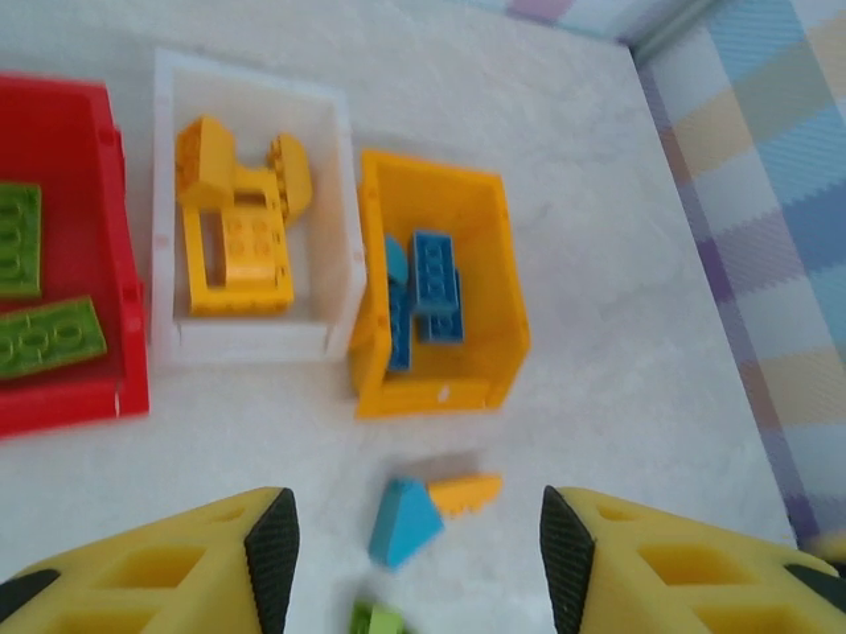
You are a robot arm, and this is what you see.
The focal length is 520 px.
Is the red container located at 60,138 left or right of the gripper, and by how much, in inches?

left 8.0

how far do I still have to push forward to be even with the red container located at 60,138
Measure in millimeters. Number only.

243

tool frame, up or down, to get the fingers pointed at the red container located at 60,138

up

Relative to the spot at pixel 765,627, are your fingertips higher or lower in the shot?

higher

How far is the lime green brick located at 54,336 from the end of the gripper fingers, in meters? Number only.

0.276

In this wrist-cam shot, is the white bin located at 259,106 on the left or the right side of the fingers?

left

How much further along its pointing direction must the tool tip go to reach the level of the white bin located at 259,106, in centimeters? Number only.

30.6

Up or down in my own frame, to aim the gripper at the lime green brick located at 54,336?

down

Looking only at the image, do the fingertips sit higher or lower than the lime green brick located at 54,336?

lower

